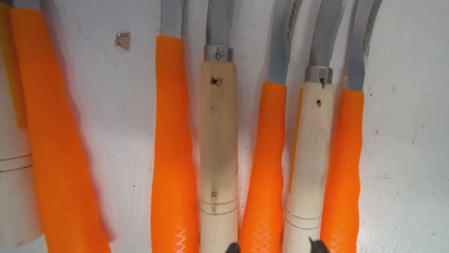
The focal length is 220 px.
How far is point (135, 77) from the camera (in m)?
0.14
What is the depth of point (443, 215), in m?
0.17
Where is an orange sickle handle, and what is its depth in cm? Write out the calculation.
Position in the image: (341, 219)
Opposite edges: (326, 186), (360, 189)
Size in pixels = √((360 − 326)² + (189 − 186)²) = 34 px
Physical size ≈ 2.2 cm
Depth = focal length × physical size ÷ size in pixels = 220 × 2.2 ÷ 34 = 14.2 cm
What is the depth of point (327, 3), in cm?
13.9
